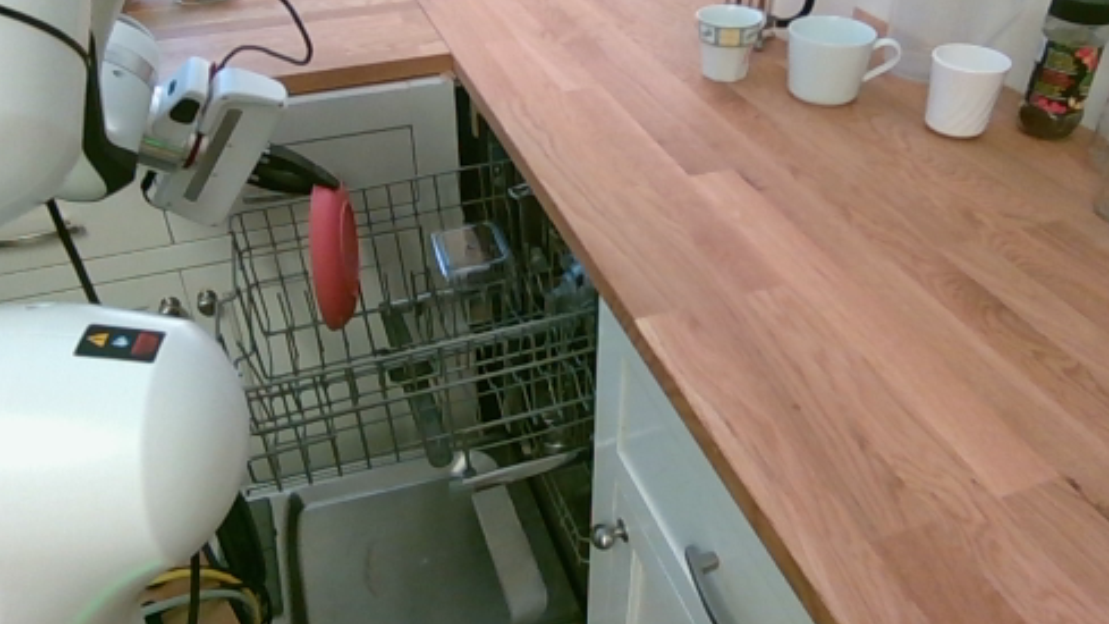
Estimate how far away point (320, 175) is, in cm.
104.0
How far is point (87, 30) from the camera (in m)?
0.648
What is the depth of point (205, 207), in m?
1.009
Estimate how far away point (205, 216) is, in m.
1.019
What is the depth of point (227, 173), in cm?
98.3
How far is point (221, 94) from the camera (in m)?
0.902
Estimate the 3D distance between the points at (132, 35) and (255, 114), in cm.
15.4
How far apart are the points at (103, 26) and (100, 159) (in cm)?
14.4
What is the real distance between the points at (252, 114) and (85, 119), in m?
0.235
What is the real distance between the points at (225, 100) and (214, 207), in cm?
15.9
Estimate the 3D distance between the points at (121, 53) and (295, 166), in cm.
24.9
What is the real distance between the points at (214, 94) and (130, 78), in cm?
10.7
